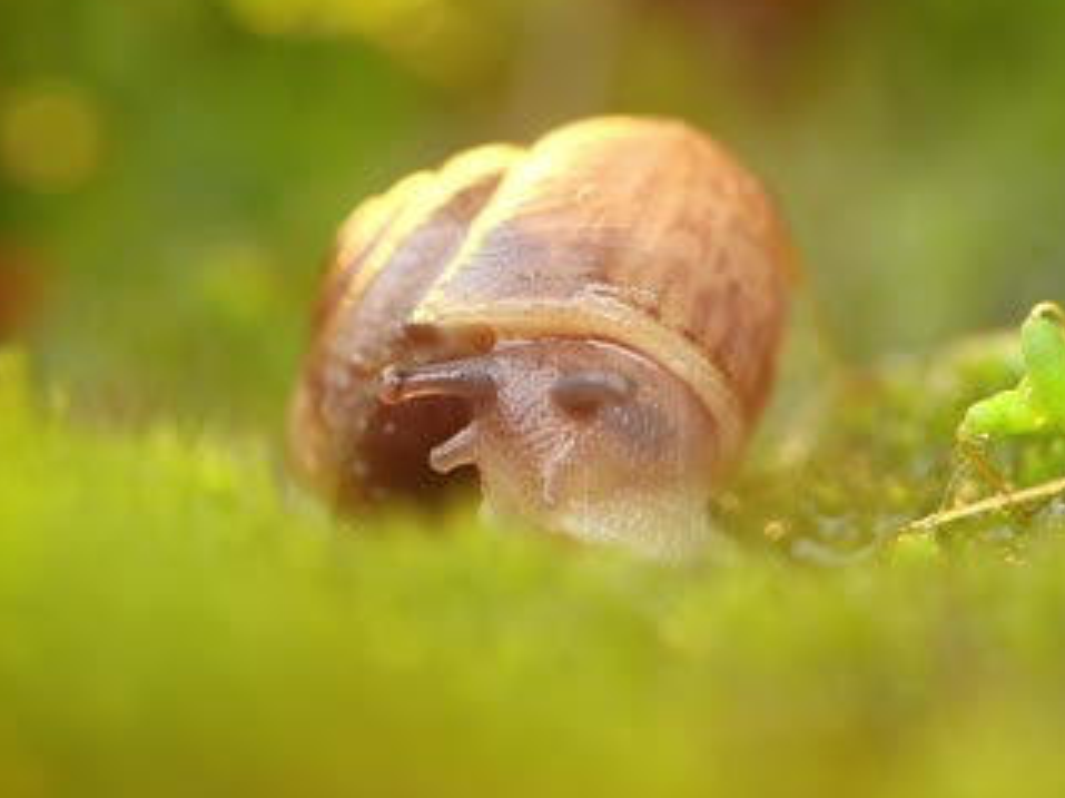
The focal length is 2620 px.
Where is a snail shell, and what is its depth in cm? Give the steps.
Position in the image: (552, 335)
Edges: (292, 409), (786, 265)
Span in pixels = sqrt((786 - 292)^2 + (409 - 265)^2) = 515 px
Actual span: about 1.6 cm
Depth = focal length * actual span / span in pixels = 2620 * 1.6 / 515 = 8.1 cm
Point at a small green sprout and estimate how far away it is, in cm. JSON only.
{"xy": [1043, 395], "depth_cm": 7.5}
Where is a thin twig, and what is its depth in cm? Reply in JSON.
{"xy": [1009, 499], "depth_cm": 7.5}
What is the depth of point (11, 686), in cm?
6.0
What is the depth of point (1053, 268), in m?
0.120
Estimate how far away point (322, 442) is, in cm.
8.3
